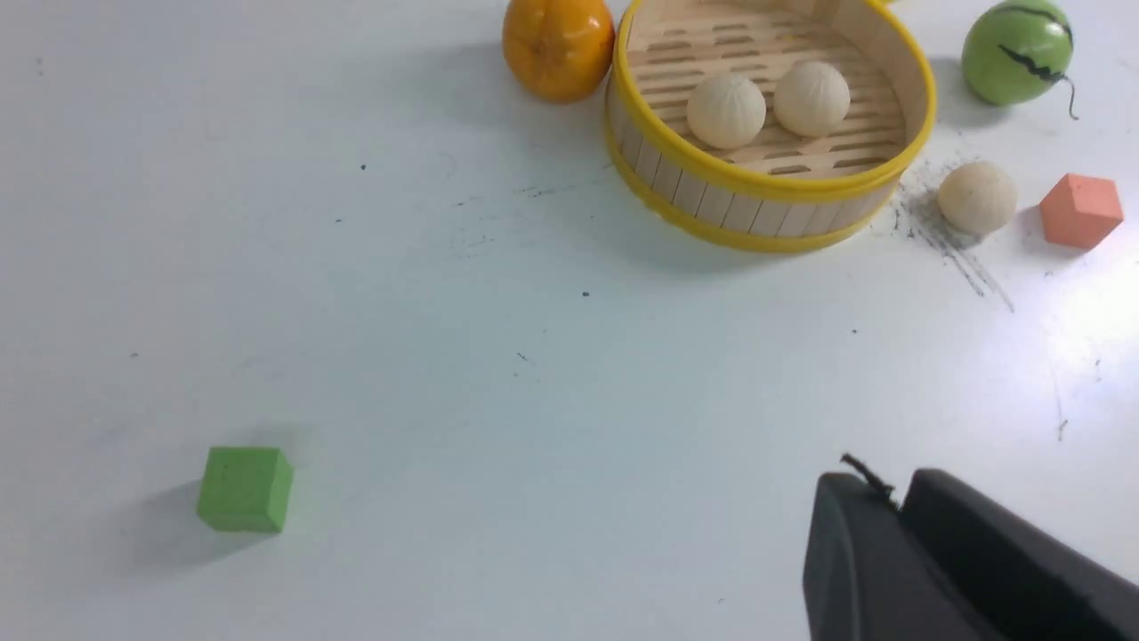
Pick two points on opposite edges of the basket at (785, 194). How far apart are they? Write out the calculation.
Physical span ≈ 21.6 cm
Edges: (606, 125), (932, 125)
Span in the image = 932 − 606 = 326 px
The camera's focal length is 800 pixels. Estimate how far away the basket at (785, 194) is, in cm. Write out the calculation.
Distance = focal length × physical span / span in the image = 800 × 21.6 / 326 = 53.0 cm
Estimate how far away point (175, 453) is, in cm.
44.8
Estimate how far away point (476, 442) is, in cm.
46.5
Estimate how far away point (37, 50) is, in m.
0.585
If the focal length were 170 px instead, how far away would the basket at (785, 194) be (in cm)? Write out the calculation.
Distance = focal length × physical span / span in the image = 170 × 21.6 / 326 = 11.3 cm
